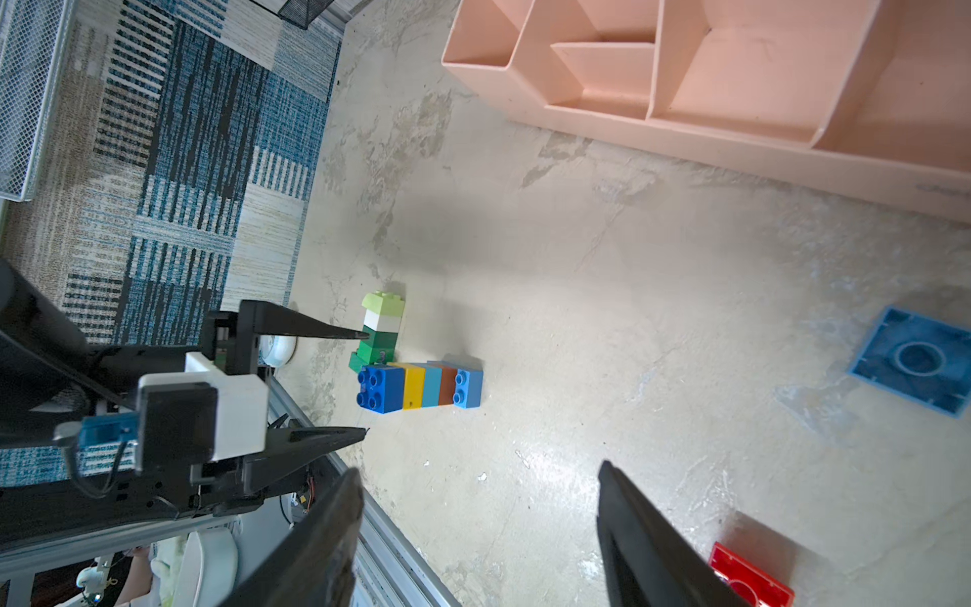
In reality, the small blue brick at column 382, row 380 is 37 mm wide.
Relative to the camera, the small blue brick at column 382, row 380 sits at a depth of 270 mm.
